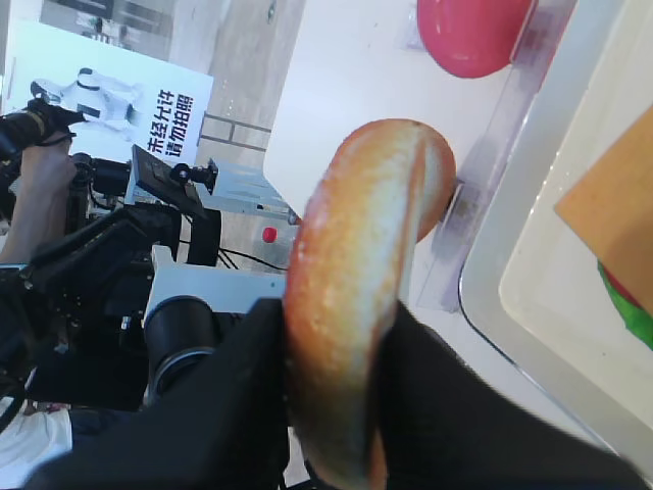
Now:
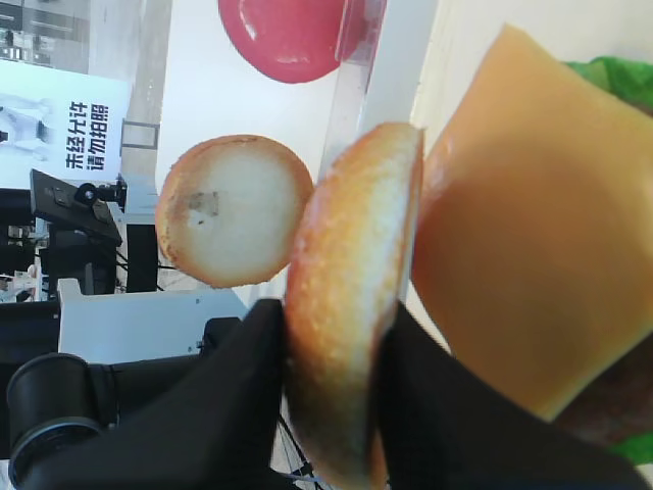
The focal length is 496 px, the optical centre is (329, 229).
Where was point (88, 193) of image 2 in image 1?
[182, 172]
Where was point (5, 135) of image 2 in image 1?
[97, 113]
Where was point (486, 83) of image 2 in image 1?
out of view
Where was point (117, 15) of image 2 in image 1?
[207, 14]
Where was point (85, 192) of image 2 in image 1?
[180, 171]
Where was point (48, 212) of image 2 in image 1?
[149, 184]
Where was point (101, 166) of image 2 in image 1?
[178, 153]
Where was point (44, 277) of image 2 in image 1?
hidden
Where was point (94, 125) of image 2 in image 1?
[178, 113]
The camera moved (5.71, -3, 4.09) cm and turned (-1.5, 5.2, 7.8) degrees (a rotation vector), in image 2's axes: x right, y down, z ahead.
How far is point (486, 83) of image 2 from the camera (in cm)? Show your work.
In image 1: out of view, so can't triangulate
Depth by eye ≈ 14.9 cm
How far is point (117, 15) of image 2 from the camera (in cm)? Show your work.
In image 1: (207, 14)
Lens distortion: small
With the camera's turn undone = (207, 14) rotated by (1.5, -5.2, -7.8) degrees = (126, 14)
Shift in x = 126 - 117 = 9 px, too small to triangulate
Depth by eye ≈ 438.6 cm
